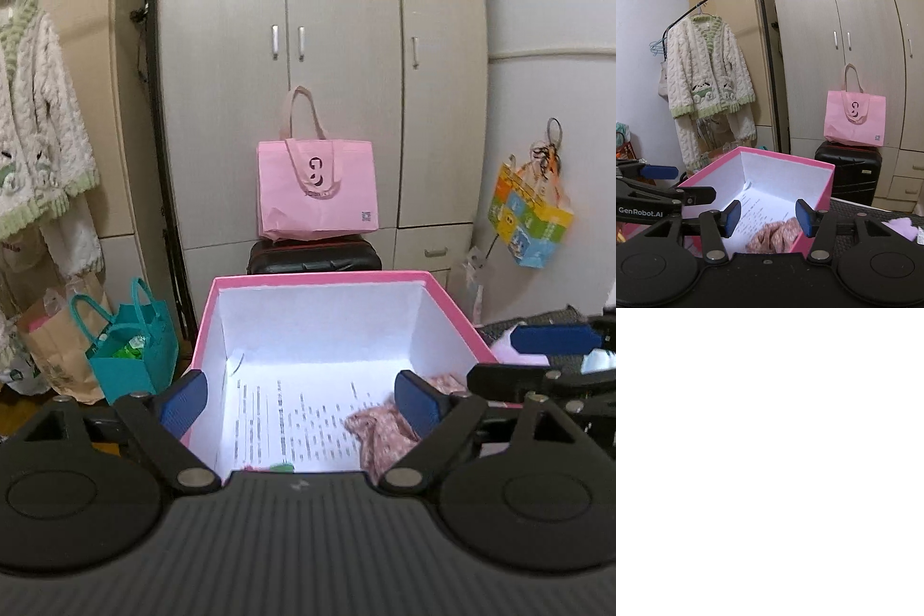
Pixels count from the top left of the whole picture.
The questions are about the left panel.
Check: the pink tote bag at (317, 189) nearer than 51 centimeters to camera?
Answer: No
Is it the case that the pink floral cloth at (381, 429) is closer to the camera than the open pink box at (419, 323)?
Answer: Yes
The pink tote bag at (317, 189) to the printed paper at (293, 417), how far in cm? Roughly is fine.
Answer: 71
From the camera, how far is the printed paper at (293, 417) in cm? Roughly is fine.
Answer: 32
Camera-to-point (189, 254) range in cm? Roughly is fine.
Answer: 103
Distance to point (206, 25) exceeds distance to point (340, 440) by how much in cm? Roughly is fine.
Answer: 39
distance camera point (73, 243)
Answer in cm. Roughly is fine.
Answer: 92
